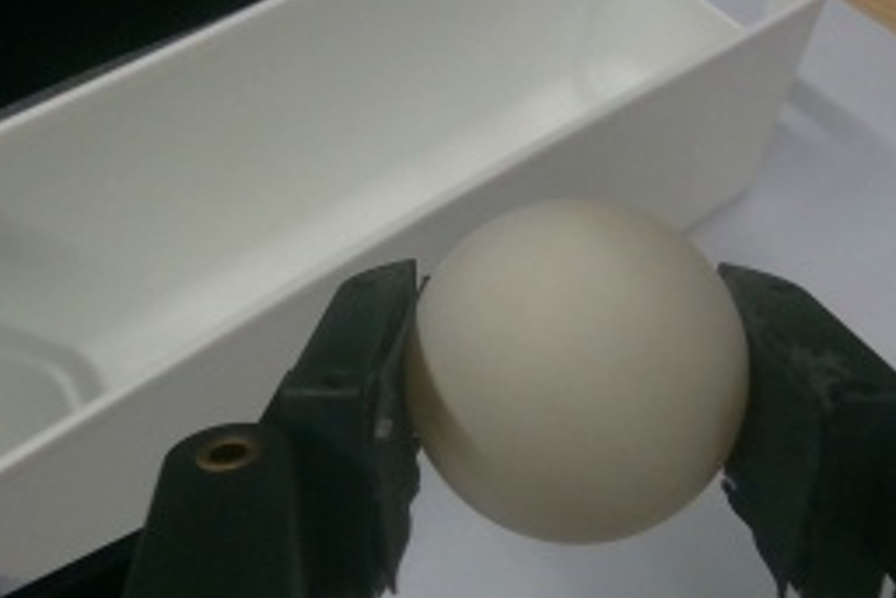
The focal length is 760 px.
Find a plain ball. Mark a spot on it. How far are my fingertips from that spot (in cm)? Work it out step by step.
Where the fingertips would meet: pixel (548, 330), depth ≈ 11.2 cm
Plain ball: pixel (519, 424), depth ≈ 8.1 cm
Forward = object depth − fingertip depth = 8.1 − 11.2 = -3.1 cm
Right of the fingertips ≈ -0.6 cm
Down from the fingertips ≈ 0.8 cm
Straight-line distance = √(forward² + right² + down²) = √((-3.1)² + (-0.6)² + 0.8²) = 3.3 cm
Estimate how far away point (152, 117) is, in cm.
21.9
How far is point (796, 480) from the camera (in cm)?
7.6
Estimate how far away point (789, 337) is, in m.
0.082
